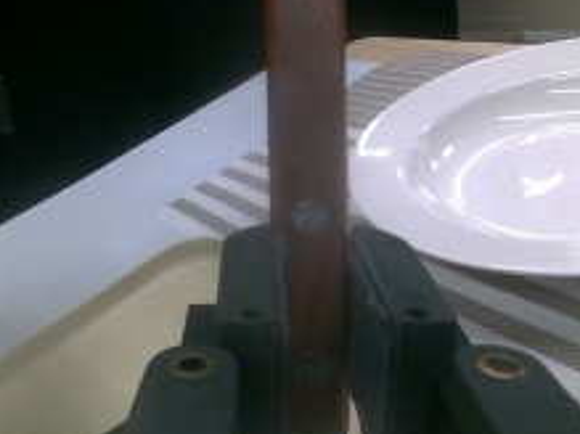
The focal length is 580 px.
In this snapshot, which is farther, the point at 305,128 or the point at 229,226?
the point at 229,226

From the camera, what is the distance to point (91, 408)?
0.261m

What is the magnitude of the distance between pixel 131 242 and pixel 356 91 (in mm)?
221

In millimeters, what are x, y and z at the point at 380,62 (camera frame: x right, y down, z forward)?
(81, -140, 533)

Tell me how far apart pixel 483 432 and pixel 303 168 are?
44 mm

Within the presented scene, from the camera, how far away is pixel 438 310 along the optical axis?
2.98 inches

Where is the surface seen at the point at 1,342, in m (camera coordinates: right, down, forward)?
(-0.172, 0.075, 0.330)

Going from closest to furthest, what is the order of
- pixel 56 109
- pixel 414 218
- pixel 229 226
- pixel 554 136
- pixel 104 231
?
pixel 414 218, pixel 554 136, pixel 229 226, pixel 104 231, pixel 56 109

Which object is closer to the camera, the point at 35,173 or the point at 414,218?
the point at 414,218

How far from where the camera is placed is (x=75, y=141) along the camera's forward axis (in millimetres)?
794

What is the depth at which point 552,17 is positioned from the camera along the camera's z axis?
1.453 metres

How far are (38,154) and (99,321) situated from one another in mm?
533

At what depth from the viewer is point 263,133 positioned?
46.3cm

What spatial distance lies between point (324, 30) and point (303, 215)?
31mm

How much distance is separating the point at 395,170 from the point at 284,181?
0.234m

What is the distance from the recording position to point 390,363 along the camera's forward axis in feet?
0.248

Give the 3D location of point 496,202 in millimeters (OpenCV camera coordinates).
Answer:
(104, -7, 296)

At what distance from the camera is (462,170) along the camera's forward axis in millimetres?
327

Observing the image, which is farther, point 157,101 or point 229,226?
point 157,101

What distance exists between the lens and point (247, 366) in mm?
73

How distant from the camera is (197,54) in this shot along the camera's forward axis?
86.4cm

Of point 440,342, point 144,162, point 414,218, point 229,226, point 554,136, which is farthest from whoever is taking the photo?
point 144,162

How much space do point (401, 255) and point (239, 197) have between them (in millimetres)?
308
